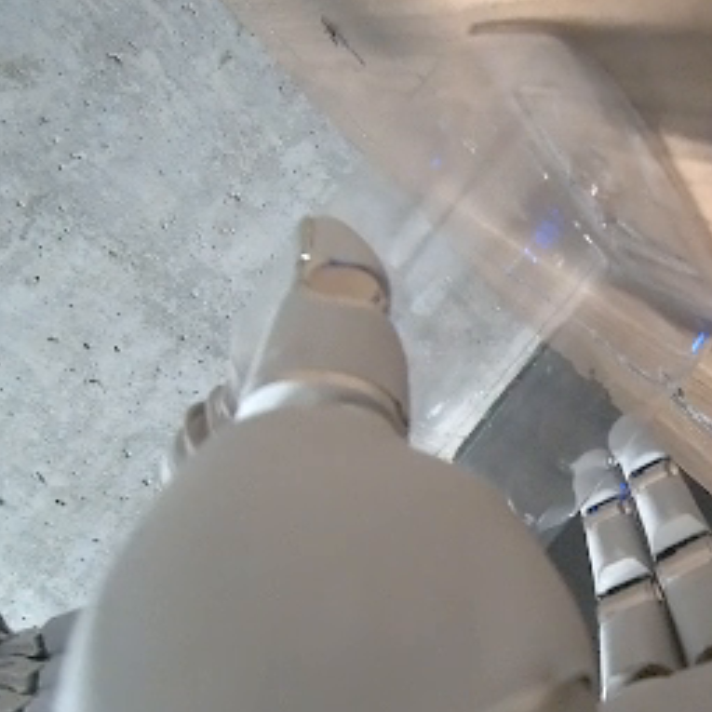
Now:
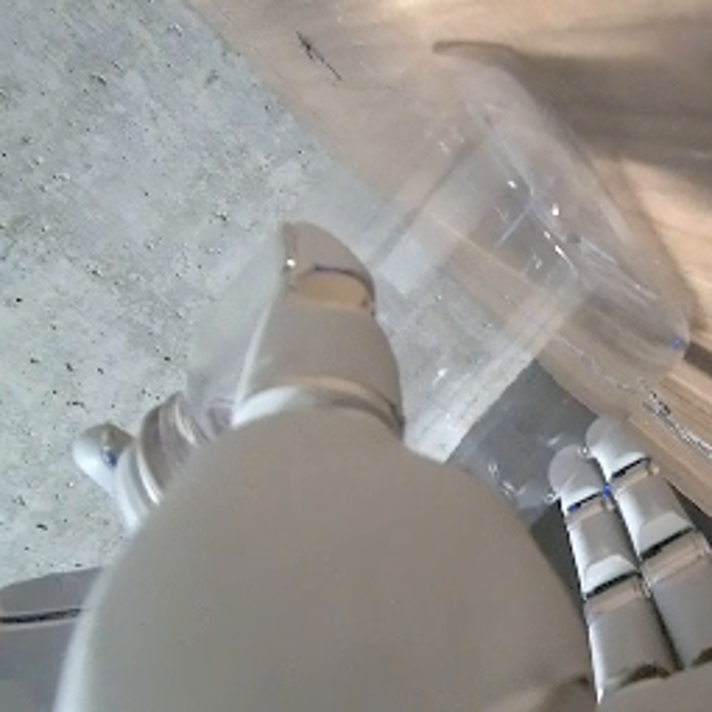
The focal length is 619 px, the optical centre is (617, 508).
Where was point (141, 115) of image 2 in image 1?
[156, 95]
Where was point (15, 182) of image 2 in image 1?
[33, 162]
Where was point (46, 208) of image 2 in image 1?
[63, 187]
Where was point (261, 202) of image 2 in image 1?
[274, 182]
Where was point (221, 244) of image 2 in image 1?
[236, 224]
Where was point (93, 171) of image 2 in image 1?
[109, 151]
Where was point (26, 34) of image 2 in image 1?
[43, 13]
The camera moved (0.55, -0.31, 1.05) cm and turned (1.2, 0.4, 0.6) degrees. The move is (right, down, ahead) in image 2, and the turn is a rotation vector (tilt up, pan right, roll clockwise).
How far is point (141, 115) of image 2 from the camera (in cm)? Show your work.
In image 1: (156, 95)
Lens distortion: small, but non-square pixels can throw off triangulation
Estimated depth ≈ 82.1 cm
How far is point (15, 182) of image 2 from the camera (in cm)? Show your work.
In image 1: (33, 162)
Lens distortion: small, but non-square pixels can throw off triangulation
Estimated depth ≈ 77.6 cm
